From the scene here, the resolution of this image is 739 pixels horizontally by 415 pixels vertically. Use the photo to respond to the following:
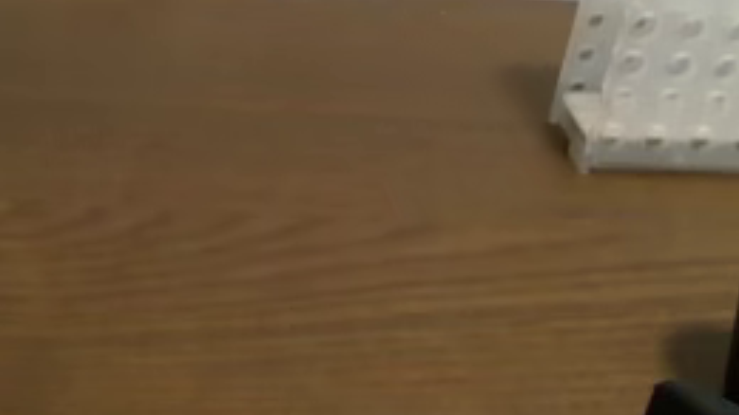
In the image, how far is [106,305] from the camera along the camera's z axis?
1.170 ft

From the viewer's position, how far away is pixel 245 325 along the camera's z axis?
362 millimetres

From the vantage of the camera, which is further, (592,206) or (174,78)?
(174,78)

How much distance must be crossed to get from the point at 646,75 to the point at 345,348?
0.212 metres

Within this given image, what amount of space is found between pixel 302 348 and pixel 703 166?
0.249 m

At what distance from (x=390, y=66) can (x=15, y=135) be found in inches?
8.77

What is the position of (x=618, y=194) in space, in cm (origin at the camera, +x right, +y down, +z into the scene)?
(11.5, -0.8, 47.4)

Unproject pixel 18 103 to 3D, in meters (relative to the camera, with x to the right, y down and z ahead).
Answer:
(-0.184, -0.053, 0.462)

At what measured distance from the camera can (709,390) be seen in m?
0.378

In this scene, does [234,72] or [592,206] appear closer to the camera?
[592,206]

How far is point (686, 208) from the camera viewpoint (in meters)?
0.473

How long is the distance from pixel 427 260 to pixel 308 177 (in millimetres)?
74

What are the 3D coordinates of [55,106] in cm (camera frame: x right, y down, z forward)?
(-16.4, -5.2, 46.4)

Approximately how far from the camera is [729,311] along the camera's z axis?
41.6cm

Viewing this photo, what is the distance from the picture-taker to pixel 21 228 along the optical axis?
38.4cm

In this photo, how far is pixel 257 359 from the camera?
0.349 m

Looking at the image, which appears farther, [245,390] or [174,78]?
[174,78]

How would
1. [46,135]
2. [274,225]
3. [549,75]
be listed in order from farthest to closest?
[549,75]
[46,135]
[274,225]

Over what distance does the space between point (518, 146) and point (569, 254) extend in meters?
0.084

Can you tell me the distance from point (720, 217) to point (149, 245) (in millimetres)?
265

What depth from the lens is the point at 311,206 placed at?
0.430 meters

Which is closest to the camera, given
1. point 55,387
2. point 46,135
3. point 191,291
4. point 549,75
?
point 55,387

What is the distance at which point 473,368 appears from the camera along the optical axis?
1.196 ft
